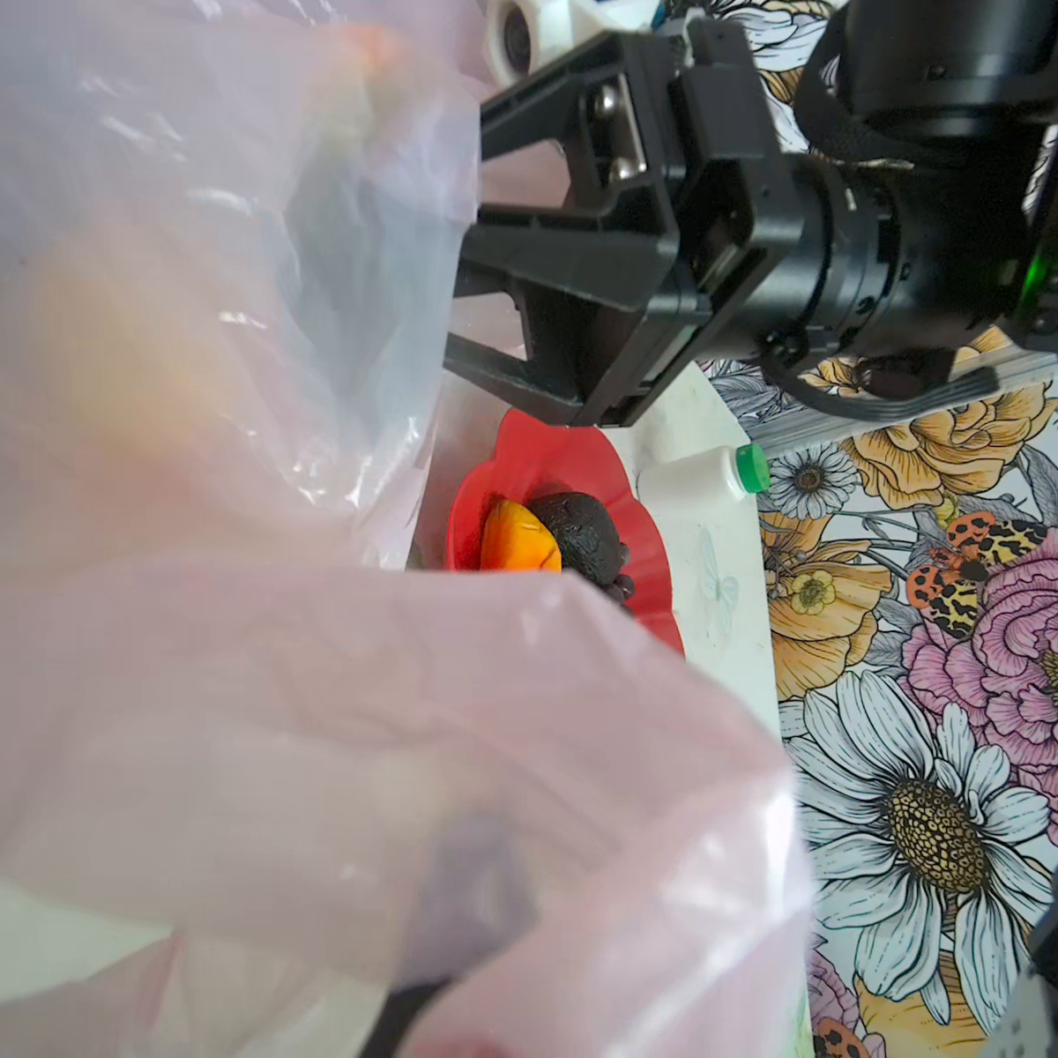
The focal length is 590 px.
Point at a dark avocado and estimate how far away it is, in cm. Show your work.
Pixel: (572, 516)
Edges: (558, 494), (612, 584)
Span in the image = √((612 - 558)² + (584 - 494)²) = 105 px
True span ≈ 7.1 cm
Distance from the camera = focal length · true span / span in the image = 590 · 7.1 / 105 = 39.9 cm
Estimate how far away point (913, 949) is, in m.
0.635
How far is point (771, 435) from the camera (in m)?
0.961
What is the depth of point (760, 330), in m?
0.176
